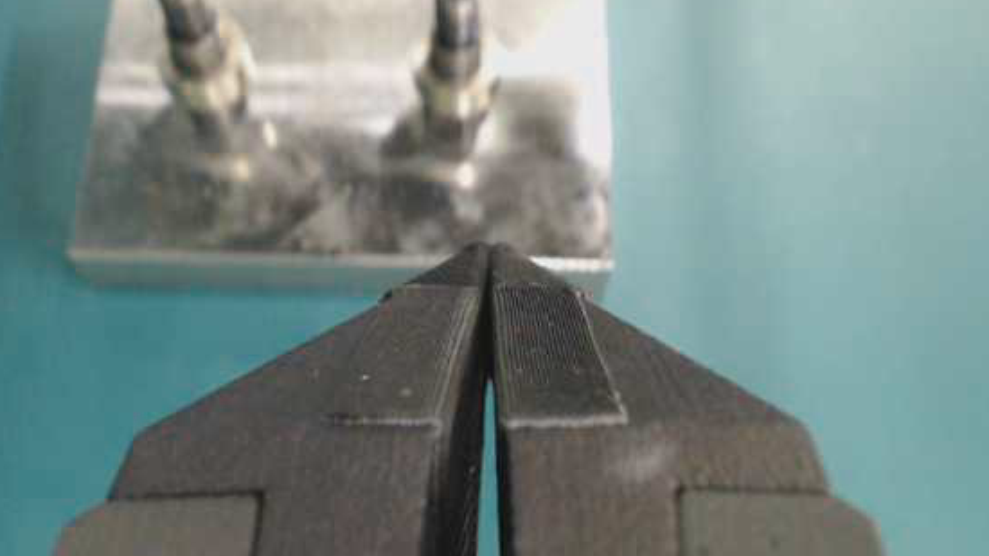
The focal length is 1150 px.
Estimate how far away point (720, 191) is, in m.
0.352
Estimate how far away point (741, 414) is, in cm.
9.1
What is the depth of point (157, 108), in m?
0.331
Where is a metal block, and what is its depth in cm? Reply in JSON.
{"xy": [353, 168], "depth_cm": 32.6}
